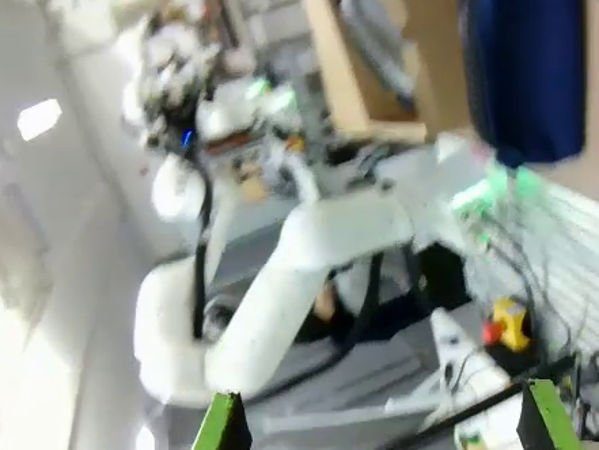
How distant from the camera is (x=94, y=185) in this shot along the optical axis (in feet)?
16.703

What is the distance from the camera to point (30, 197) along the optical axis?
331.8 centimetres

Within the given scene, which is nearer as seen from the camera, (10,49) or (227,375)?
(227,375)

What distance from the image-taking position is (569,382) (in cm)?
68.9

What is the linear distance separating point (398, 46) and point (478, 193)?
39.5 centimetres

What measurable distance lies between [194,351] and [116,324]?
136.81 inches

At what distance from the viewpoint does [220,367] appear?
0.810 metres

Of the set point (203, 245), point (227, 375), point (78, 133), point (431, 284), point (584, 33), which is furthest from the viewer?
point (78, 133)

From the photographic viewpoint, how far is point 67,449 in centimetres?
233.5

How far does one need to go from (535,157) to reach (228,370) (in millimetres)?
607

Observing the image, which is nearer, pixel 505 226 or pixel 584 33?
pixel 584 33

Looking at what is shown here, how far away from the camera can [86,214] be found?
14.577ft

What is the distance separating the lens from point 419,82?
1.658 feet

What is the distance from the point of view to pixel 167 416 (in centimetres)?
398.7

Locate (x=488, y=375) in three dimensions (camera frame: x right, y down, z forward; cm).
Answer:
(39.2, 31.2, 94.2)

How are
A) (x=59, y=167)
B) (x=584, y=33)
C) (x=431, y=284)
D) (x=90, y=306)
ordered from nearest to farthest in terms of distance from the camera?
(x=584, y=33) < (x=431, y=284) < (x=90, y=306) < (x=59, y=167)

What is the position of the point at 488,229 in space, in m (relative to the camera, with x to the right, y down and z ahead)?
(0.349, 0.004, 0.871)

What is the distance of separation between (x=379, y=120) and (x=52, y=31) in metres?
5.973

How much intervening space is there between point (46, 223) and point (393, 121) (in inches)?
135.65

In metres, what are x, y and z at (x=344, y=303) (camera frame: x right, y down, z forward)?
(0.270, 0.477, 2.960)

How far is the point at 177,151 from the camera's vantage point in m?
1.008

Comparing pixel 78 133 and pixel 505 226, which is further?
pixel 78 133

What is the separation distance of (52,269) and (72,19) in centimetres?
365.2
